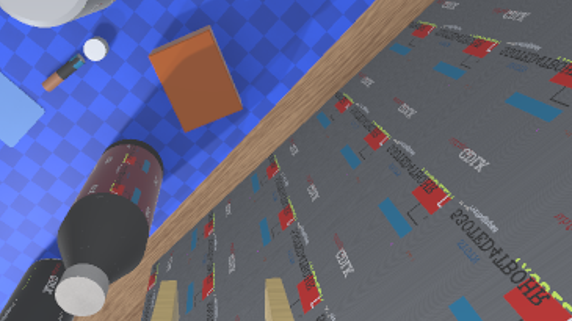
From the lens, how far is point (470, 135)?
72.8 centimetres

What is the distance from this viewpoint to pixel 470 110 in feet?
2.52

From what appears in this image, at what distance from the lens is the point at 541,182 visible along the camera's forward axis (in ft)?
1.91

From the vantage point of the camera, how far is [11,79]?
384mm

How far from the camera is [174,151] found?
436 mm

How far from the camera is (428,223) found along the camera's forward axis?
2.176 ft

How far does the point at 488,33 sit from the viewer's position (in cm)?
88.8
